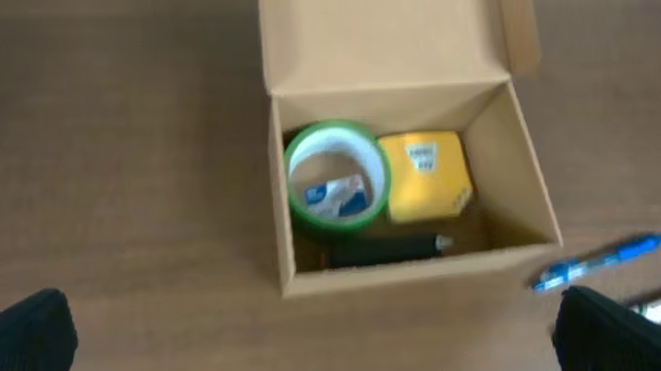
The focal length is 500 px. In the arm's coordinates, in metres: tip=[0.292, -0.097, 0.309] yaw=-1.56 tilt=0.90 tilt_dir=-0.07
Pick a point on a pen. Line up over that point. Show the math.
Pen: pixel (570, 269)
Spot straight below the gripper: (275, 356)
Error right in the image ≈ 0.252 m
Error up in the image ≈ 0.071 m
Image right, in the arm's axes = (cos(yaw), sin(yaw)) = (cos(-1.56), sin(-1.56)) = (0.011, -1.000)
Image up, in the arm's axes = (-sin(yaw), cos(yaw)) = (1.000, 0.011)
Move = error right × image right + error up × image up = 0.252 × (0.011, -1.000) + 0.071 × (1.000, 0.011) = (0.074, -0.251) m
Target = tip + move = (0.292, -0.097) + (0.074, -0.251) = (0.366, -0.348) m
Distance to move = √(0.074² + (-0.251)²) = 0.262 m
Lined up before moving (within 0.02 m)? 0.262 ≥ 0.02, so no
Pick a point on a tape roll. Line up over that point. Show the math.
Tape roll: pixel (336, 136)
Spot straight below the gripper: (275, 356)
Error right in the image ≈ 0.044 m
Error up in the image ≈ 0.175 m
Image right, in the arm's axes = (cos(yaw), sin(yaw)) = (cos(-1.56), sin(-1.56)) = (0.011, -1.000)
Image up, in the arm's axes = (-sin(yaw), cos(yaw)) = (1.000, 0.011)
Move = error right × image right + error up × image up = 0.044 × (0.011, -1.000) + 0.175 × (1.000, 0.011) = (0.175, -0.042) m
Target = tip + move = (0.292, -0.097) + (0.175, -0.042) = (0.467, -0.139) m
Distance to move = √(0.175² + (-0.042)²) = 0.180 m
Lined up before moving (within 0.02 m)? 0.180 ≥ 0.02, so no
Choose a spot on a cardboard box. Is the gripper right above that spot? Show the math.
Cardboard box: pixel (400, 29)
Spot straight below the gripper: (275, 356)
Error right in the image ≈ 0.085 m
Error up in the image ≈ 0.233 m
Image right, in the arm's axes = (cos(yaw), sin(yaw)) = (cos(-1.56), sin(-1.56)) = (0.011, -1.000)
Image up, in the arm's axes = (-sin(yaw), cos(yaw)) = (1.000, 0.011)
Move = error right × image right + error up × image up = 0.085 × (0.011, -1.000) + 0.233 × (1.000, 0.011) = (0.234, -0.082) m
Target = tip + move = (0.292, -0.097) + (0.234, -0.082) = (0.526, -0.179) m
Distance to move = √(0.234² + (-0.082)²) = 0.248 m
Lined up (within 0.02 m)? 0.248 ≥ 0.02, so no
